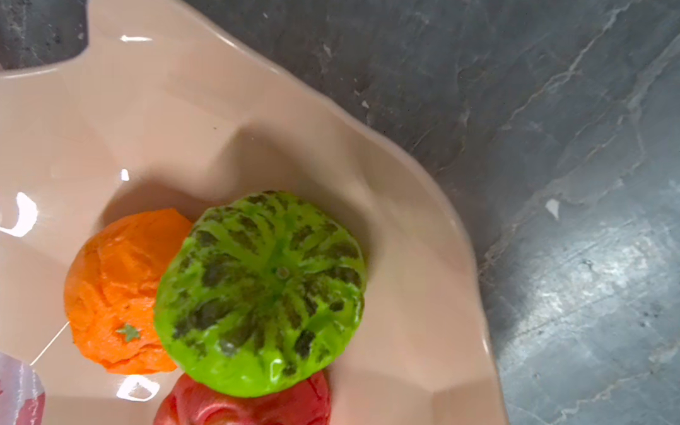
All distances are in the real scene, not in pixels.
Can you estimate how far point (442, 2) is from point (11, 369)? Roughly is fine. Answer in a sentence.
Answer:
My estimate is 0.27 m.
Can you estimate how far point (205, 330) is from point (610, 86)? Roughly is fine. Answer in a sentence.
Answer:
My estimate is 0.15 m.
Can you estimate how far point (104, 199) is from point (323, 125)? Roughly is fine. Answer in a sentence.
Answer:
My estimate is 0.13 m.
